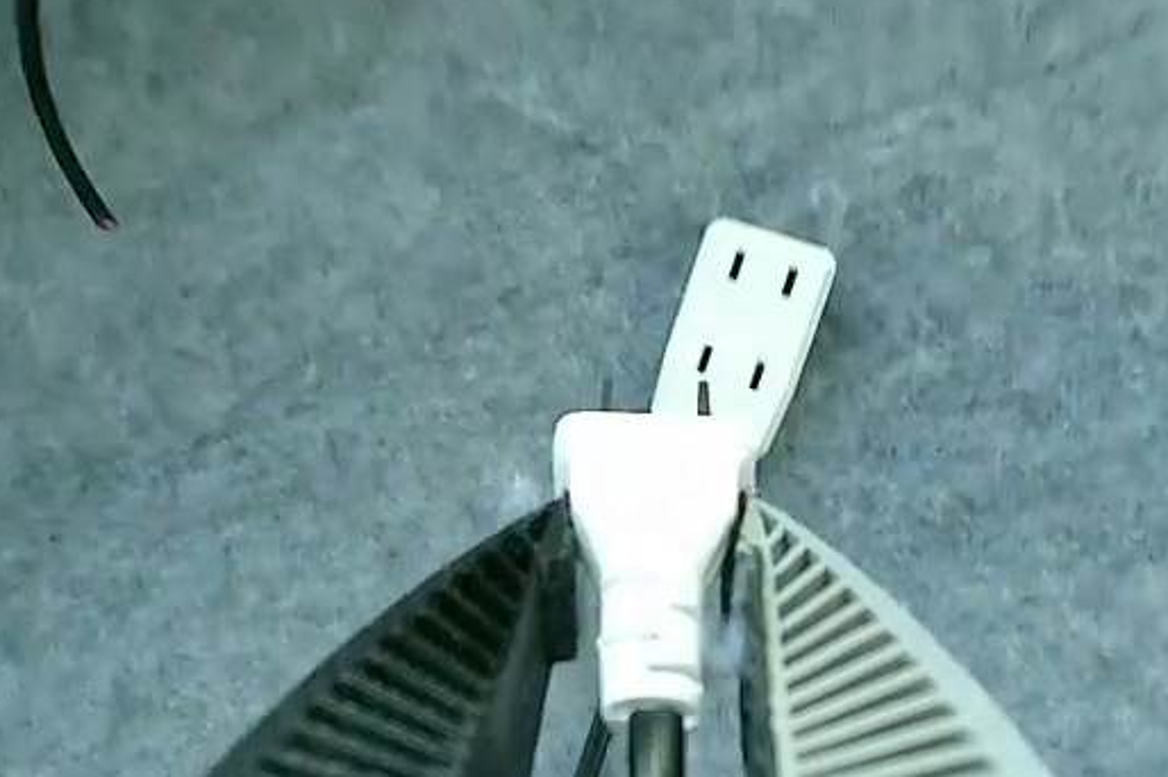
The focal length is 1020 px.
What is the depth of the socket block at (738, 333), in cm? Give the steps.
Physical size ~ 2.9 cm
Endpoints: (678, 312), (804, 356)
Size in the image = sqrt((804 - 678)**2 + (356 - 312)**2) = 133 px
Depth = focal length * physical size / size in the image = 1020 * 2.9 / 133 = 22.2 cm
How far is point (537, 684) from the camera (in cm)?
11.5
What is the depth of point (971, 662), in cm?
23.6
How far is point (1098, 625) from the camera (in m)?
0.234
